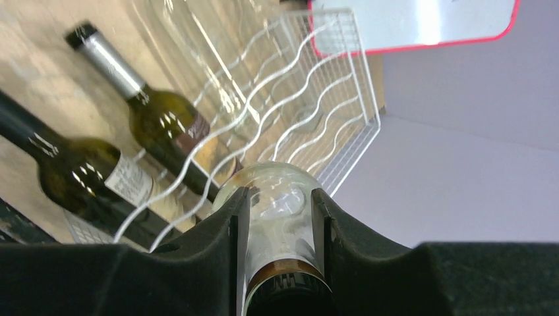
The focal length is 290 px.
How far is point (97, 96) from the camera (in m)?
0.305
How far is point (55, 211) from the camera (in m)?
0.310
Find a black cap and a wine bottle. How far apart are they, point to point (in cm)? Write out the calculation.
Black cap: at (76, 36), depth ≈ 24.3 cm
Wine bottle: at (169, 128), depth ≈ 30.0 cm
Difference across the image ≈ 9.2 cm
Depth difference = 30.0 - 24.3 = 5.7 cm
Straight-line distance = sqrt(difference across the image^2 + depth difference^2) = sqrt(9.2^2 + 5.7^2) = 10.8 cm
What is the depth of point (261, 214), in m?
0.140
